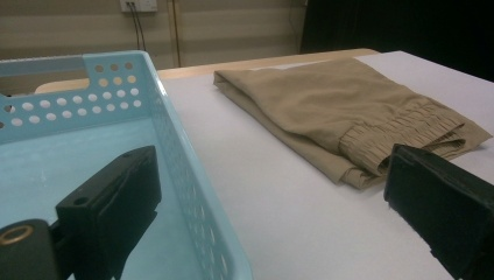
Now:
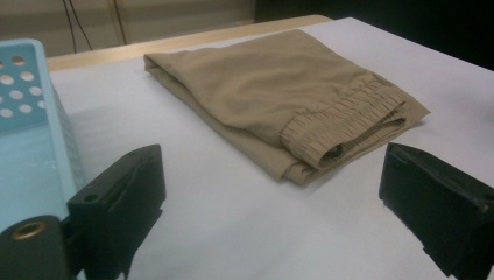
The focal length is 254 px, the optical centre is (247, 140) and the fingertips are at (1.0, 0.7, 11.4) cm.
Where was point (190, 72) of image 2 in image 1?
[256, 86]
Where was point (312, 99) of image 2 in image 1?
[368, 116]
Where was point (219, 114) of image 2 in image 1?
[281, 122]
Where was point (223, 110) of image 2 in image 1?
[284, 118]
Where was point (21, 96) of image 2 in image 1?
[124, 95]
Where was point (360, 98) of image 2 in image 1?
[416, 118]
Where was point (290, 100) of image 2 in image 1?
[348, 114]
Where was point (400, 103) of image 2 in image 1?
[458, 124]
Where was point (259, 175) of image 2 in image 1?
[317, 177]
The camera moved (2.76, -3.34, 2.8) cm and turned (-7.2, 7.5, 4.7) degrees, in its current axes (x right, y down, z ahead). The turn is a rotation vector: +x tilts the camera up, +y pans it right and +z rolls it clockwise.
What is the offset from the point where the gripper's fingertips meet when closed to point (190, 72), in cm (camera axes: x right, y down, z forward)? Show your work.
Same point in image 1: (256, 86)
Lens distortion: small
Without the rotation = (256, 86) rotated by (7.2, -7.5, -4.7) degrees = (216, 52)
Shift in x = 216 − 190 = 26 px
Pixels from centre = 216 − 247 = -31 px
Depth = (focal length × move right − pixels from centre × move ahead) ÷ shift = (254 × 2.76 − (-31) × 2.8) ÷ 26 = (701.04 − (-86.8)) ÷ 26 = 787.84 ÷ 26 = 30.3 cm
Right of the camera = (x − centre x) × depth ÷ focal length = (190 − 247) × 30.3 ÷ 254 = -6.8 cm
Down from the camera = (y − centre y) × depth ÷ focal length = (72 − 140) × 30.3 ÷ 254 = -8.1 cm
From the fingertips = (right, down, depth) − fingertips = (-6.8, -8.1, 30.3) − (1.0, 0.7, 11.4) = (-7.8, -8.8, 18.9) cm
Between the fingers? no
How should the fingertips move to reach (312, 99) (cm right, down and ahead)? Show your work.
Same point in image 1: (368, 116)
Lens distortion: small
Without the rotation = (368, 116) rotated by (7.2, -7.5, -4.7) degrees = (328, 77)
Shift in y = 77 − 99 = -22 px
Pixels from centre = 77 − 140 = -63 px
Depth = (focal length × move down − pixels from centre × move ahead) ÷ shift = (254 × (-3.34) − (-63) × 2.8) ÷ (-22) = (-848.36 − (-176.4)) ÷ (-22) = -671.96 ÷ (-22) = 30.5 cm
Right of the camera = (x − centre x) × depth ÷ focal length = (312 − 247) × 30.5 ÷ 254 = 7.8 cm
Down from the camera = (y − centre y) × depth ÷ focal length = (99 − 140) × 30.5 ÷ 254 = -4.9 cm
From the fingertips = (right, down, depth) − fingertips = (7.8, -4.9, 30.5) − (1.0, 0.7, 11.4) = (6.8, -5.6, 19.1) cm
Between the fingers? no
